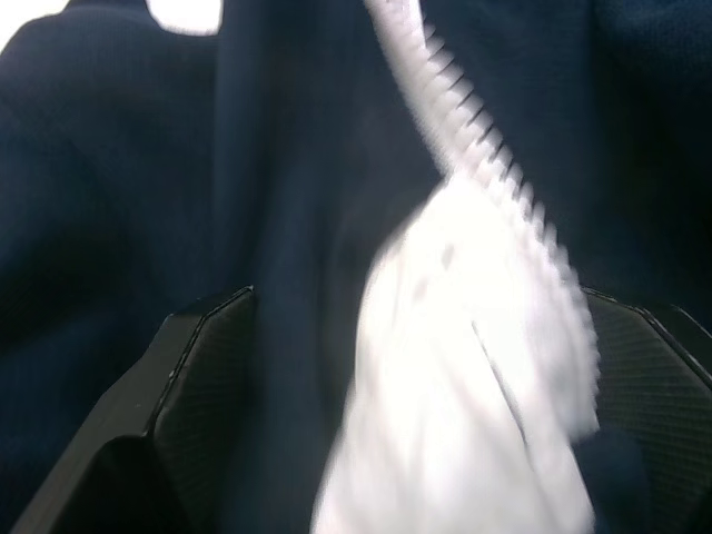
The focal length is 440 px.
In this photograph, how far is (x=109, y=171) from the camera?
0.09m

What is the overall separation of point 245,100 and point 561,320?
8.1cm

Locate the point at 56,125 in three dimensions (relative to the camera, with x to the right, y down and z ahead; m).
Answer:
(-0.060, -0.029, 0.088)

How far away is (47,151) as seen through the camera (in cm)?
8.6

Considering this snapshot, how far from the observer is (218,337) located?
0.260 ft

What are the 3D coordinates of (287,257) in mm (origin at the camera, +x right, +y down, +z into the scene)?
(-15, -2, 100)

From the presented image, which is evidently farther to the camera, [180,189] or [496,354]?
[180,189]

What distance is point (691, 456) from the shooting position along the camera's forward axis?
6.3 centimetres

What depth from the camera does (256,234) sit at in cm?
10.0

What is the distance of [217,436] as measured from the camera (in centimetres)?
7.5

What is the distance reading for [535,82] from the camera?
9.3 centimetres

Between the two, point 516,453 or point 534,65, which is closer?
point 516,453

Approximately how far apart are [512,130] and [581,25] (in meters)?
0.03

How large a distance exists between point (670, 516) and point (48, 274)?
0.11 m

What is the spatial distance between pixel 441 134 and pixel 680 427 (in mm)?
69

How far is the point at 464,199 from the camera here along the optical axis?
91 mm

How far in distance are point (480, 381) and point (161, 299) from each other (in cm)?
7.1

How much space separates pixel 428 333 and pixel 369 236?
3.0 cm

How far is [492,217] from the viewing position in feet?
0.28

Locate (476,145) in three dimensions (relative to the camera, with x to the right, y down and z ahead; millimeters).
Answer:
(26, -26, 93)
